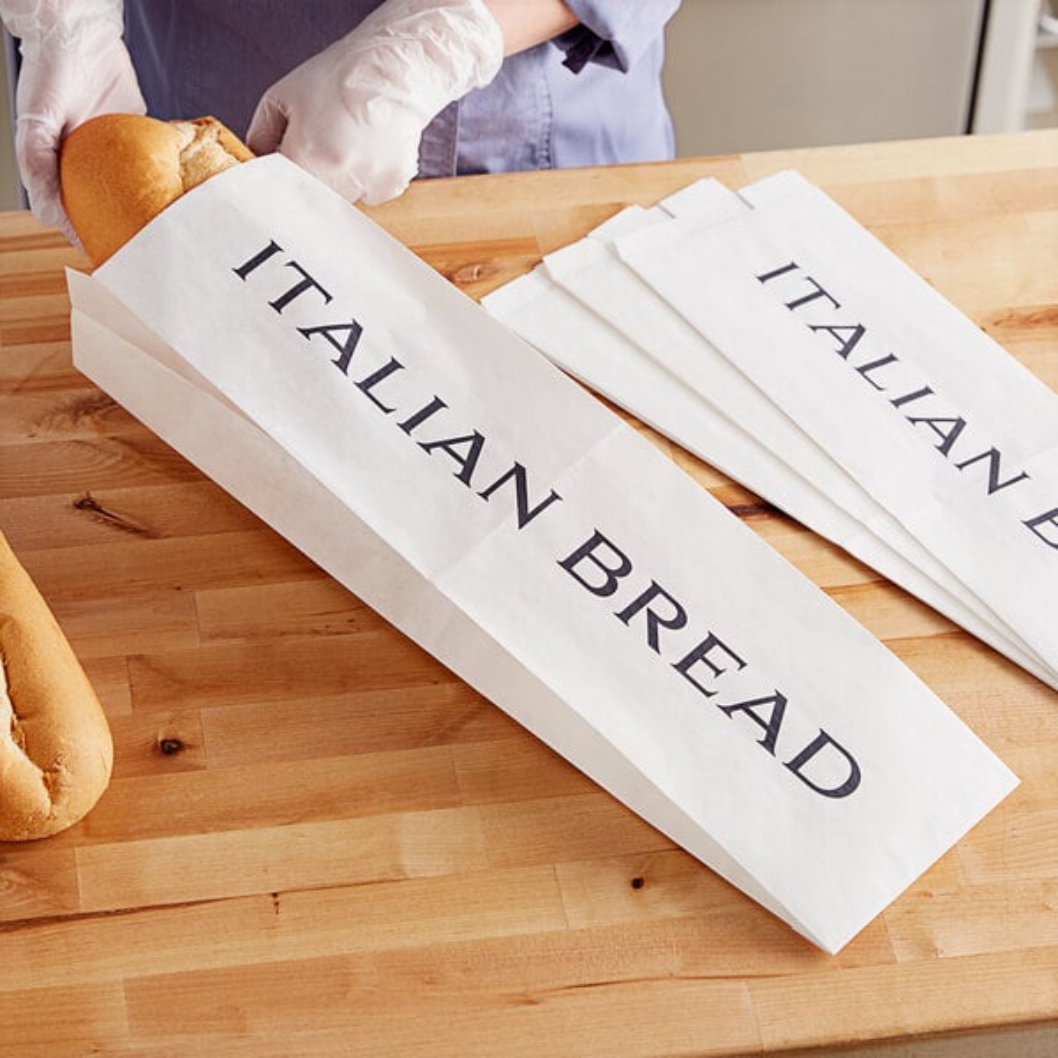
From the image, estimate how long the white paper bag seen at <529, 545> really is. No need to be exact. -> close to 0.48 m
Estimate the white paper bag seen at <529, 545>'s real width, not how big it looks in the image. No need to be exact. -> I'd put it at 0.14 m.
How far is the white paper bag seen at <529, 545> from me, looking through this camera? No need to be exact. -> Its depth is about 1.13 m.
Find the depth of the bread loaf seen at <136, 173>. No need to be exact. -> 1.19 m.
